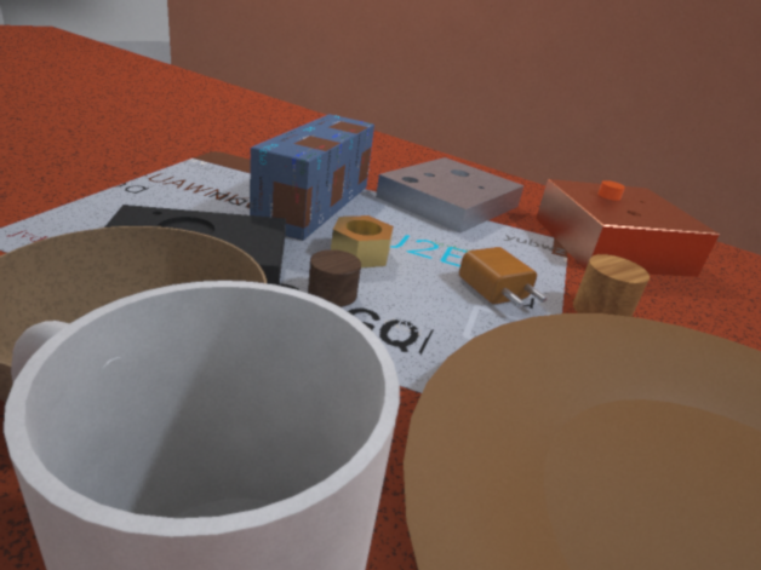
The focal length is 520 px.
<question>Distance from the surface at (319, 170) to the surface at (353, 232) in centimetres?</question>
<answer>5.4</answer>
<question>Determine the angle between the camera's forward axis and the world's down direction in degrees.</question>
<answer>60</answer>
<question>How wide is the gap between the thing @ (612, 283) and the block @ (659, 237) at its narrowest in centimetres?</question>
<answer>4.2</answer>
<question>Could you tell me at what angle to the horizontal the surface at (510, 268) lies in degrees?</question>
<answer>1</answer>
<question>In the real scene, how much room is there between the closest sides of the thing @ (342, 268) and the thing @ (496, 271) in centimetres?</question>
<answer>7.4</answer>
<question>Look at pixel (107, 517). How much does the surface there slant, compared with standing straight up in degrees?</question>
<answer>90</answer>
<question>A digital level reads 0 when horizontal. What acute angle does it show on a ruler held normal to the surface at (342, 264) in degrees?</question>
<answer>90</answer>
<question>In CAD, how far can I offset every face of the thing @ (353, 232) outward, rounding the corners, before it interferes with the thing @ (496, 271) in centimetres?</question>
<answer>4.9</answer>
